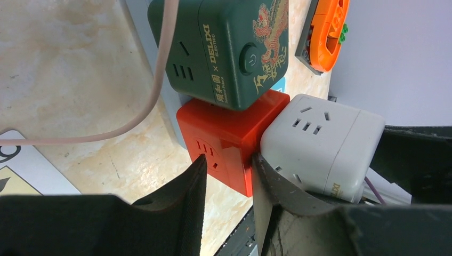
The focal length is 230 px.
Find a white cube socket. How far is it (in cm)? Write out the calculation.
Position in the image: (321, 138)
Edge pixels: (267, 128), (370, 161)
Span in the image = sqrt((370 - 267)^2 + (161 - 128)^2) = 108 px
True span: about 5.6 cm
Distance = focal length * true span / span in the image = 230 * 5.6 / 108 = 11.9 cm
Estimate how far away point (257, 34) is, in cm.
11.2
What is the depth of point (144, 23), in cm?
15.0
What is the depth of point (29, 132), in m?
0.123
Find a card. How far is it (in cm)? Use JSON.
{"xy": [30, 177], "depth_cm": 12.9}
